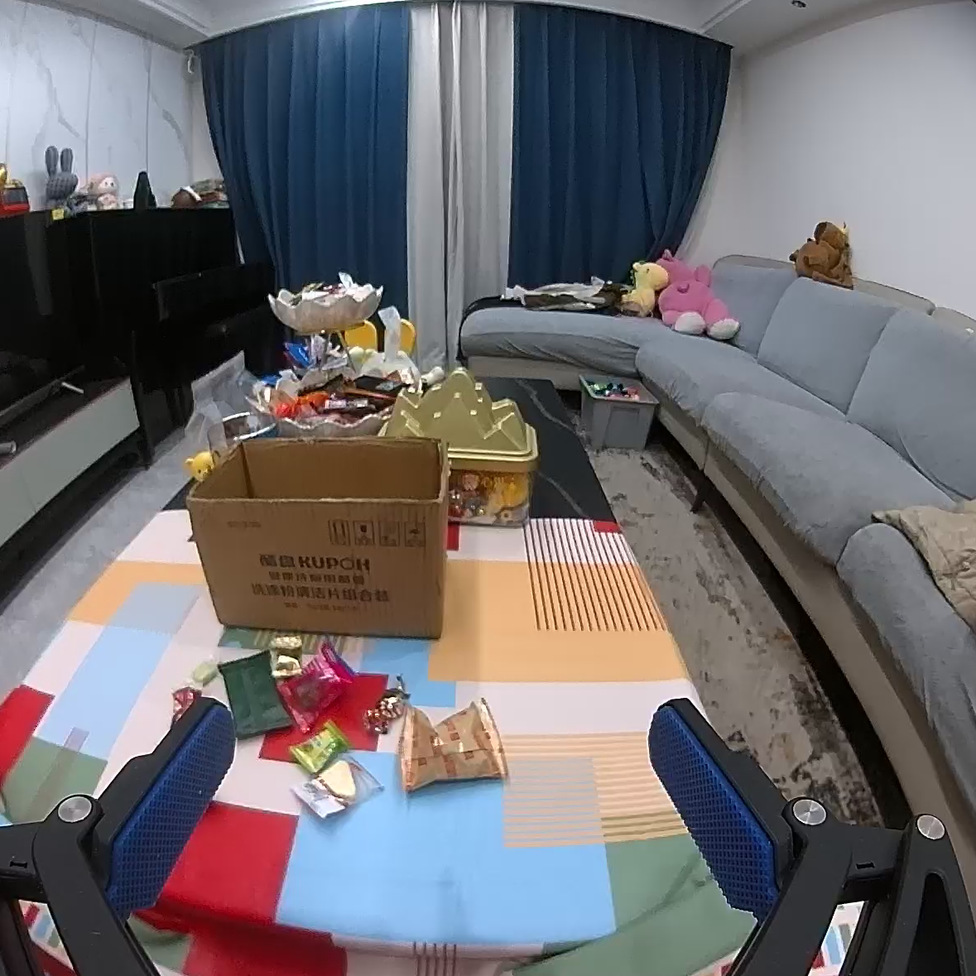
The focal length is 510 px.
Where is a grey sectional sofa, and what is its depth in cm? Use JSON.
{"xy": [848, 411], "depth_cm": 126.5}
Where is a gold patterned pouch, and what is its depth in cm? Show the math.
Location: (449, 744)
Opposite edges: (397, 752), (500, 737)
Apparent size = √((500 - 397)² + (752 - 737)²) = 104 px
True size ≈ 7.9 cm
Depth = focal length × true size / apparent size = 510 × 7.9 / 104 = 38.7 cm
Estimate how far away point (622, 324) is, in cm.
200.4
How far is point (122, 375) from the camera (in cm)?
165.2
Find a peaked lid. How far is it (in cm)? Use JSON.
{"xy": [477, 442], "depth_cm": 61.6}
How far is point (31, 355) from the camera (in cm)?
134.7
